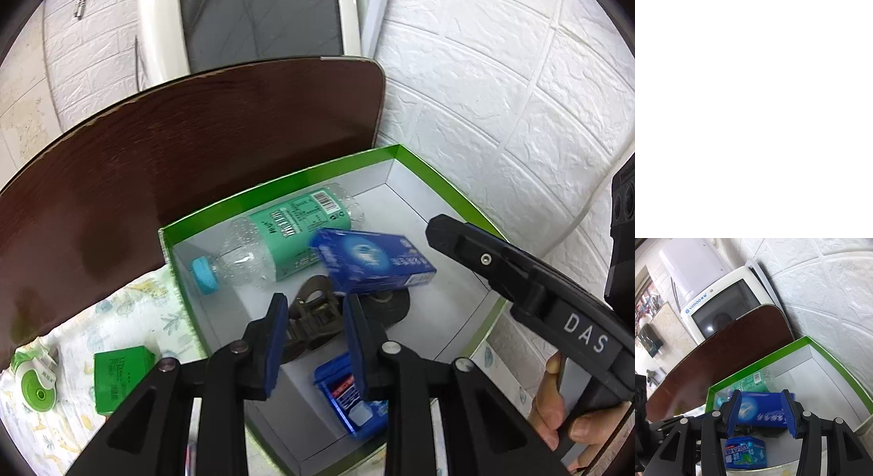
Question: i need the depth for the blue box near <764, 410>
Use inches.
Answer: 5.8 inches.

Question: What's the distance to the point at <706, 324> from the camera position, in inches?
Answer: 10.1 inches.

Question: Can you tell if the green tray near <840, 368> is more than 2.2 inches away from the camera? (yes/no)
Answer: Yes.

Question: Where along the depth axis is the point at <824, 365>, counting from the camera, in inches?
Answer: 7.9 inches.

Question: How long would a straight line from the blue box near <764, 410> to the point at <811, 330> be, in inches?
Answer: 6.6 inches.

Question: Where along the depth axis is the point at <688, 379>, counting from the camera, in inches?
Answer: 10.4 inches.

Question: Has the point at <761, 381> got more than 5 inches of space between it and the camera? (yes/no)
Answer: Yes.

